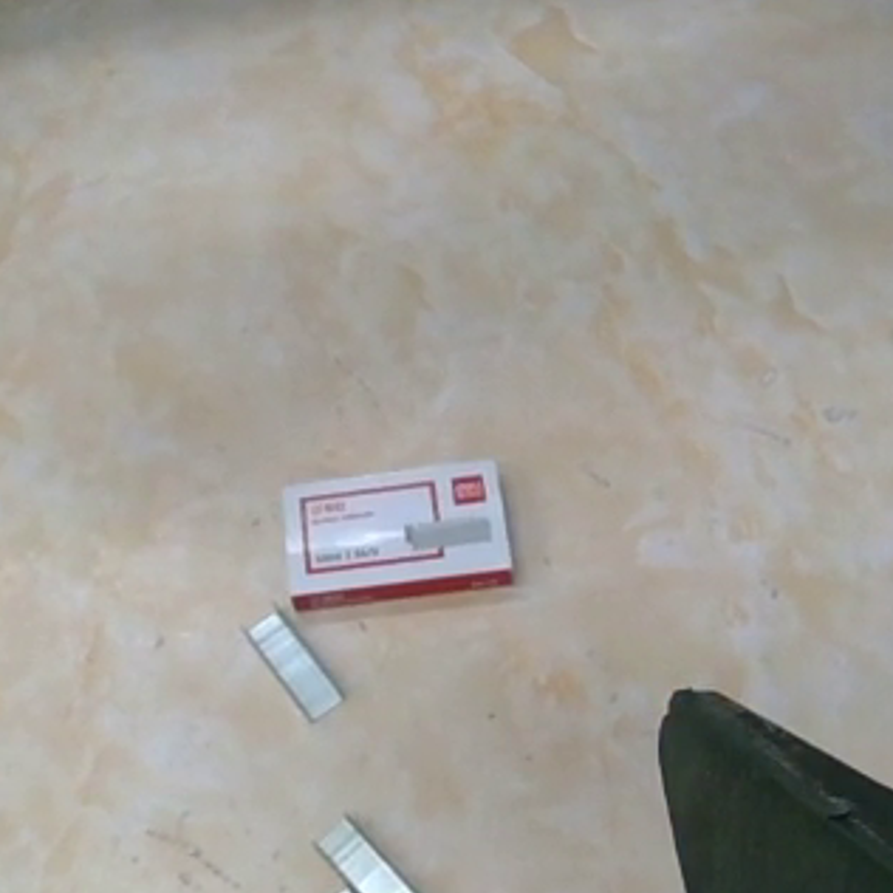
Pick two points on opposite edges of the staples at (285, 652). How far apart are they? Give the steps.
Physical span: about 3.6 cm
Endpoints: (261, 619), (327, 710)
Span in pixels = sqrt((327 - 261)^2 + (710 - 619)^2) = 112 px
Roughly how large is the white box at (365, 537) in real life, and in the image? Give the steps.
Physical span: about 6.9 cm
Endpoints: (285, 548), (506, 519)
Span in pixels = sqrt((506 - 285)^2 + (548 - 519)^2) = 223 px
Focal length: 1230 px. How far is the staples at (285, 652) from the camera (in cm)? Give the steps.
Depth = focal length * physical span / span in pixels = 1230 * 3.6 / 112 = 39.5 cm
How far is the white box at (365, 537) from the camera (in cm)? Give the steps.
Depth = focal length * physical span / span in pixels = 1230 * 6.9 / 223 = 38.1 cm
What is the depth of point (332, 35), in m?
0.487
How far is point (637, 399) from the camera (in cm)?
40.4
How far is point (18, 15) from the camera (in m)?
0.510
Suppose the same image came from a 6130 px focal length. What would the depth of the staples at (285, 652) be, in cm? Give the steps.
Depth = focal length * physical span / span in pixels = 6130 * 3.6 / 112 = 197.0 cm
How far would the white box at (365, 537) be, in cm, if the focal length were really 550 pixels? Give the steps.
Depth = focal length * physical span / span in pixels = 550 * 6.9 / 223 = 17.0 cm
